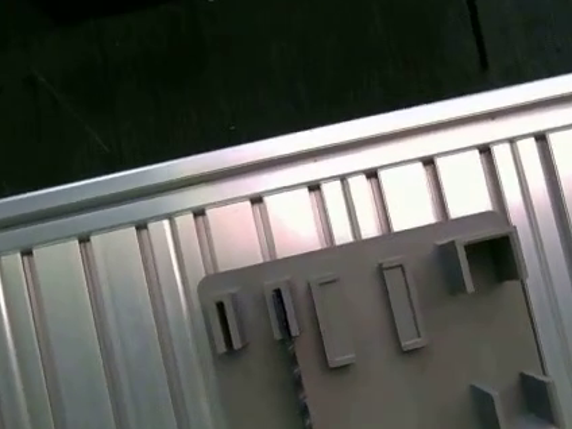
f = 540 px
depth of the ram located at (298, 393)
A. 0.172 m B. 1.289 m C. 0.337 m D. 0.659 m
C.
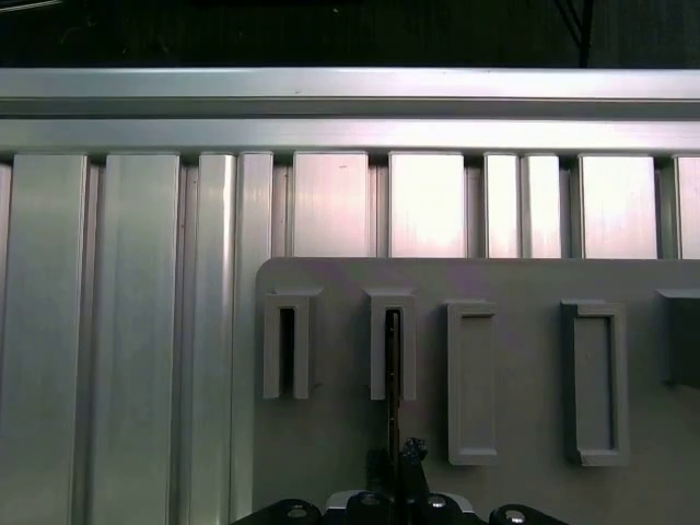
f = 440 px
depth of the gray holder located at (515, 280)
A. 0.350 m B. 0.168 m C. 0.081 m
B.
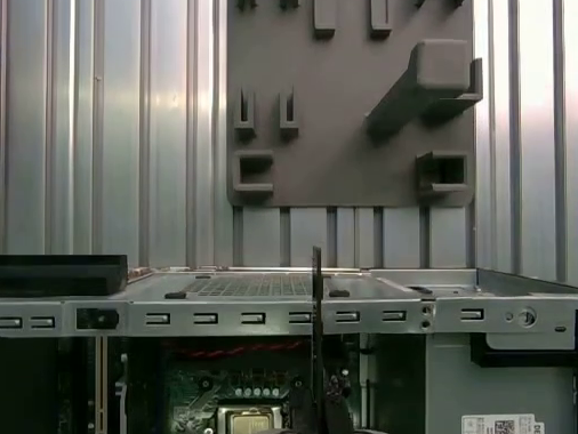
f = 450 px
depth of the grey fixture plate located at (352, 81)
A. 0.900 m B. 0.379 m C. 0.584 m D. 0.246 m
B.
